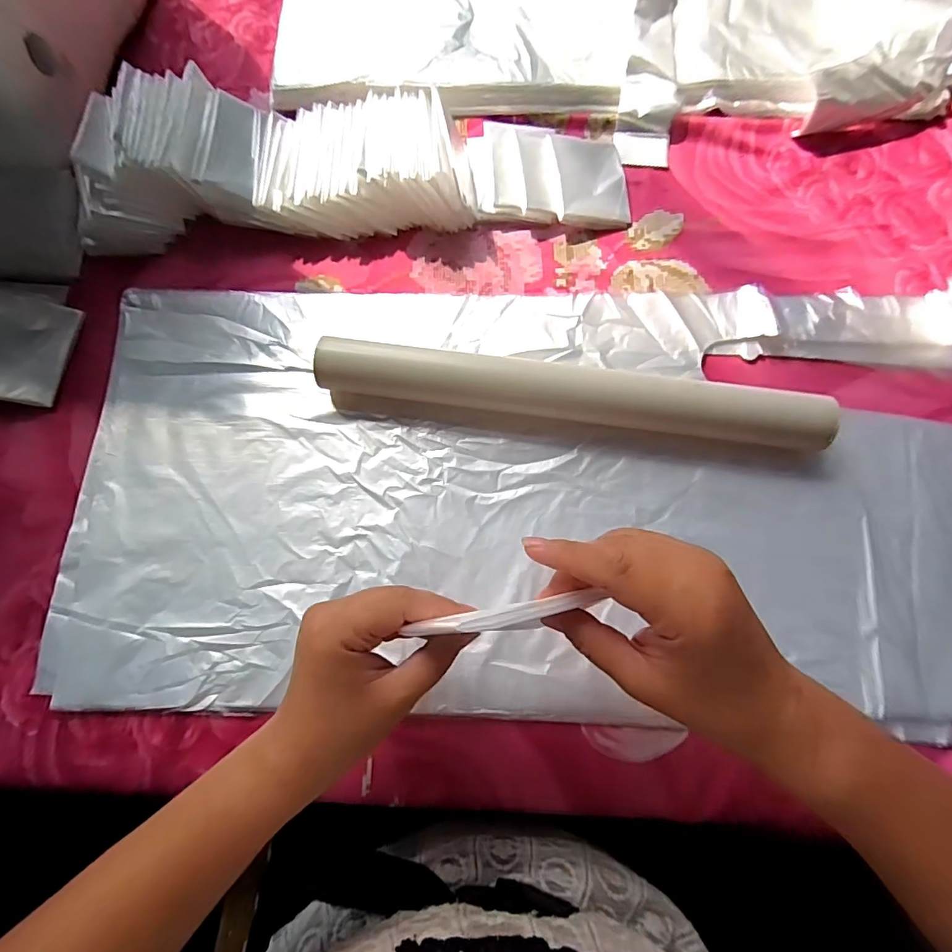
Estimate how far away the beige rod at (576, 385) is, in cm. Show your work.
Opposite edges: (313, 369), (839, 431)
Real span ≈ 38.1 cm
Apparent span = √((839 - 313)² + (431 - 369)²) = 530 px
Focal length ≈ 490 px
Depth = focal length · real span / apparent span = 490 · 38.1 / 530 = 35.2 cm
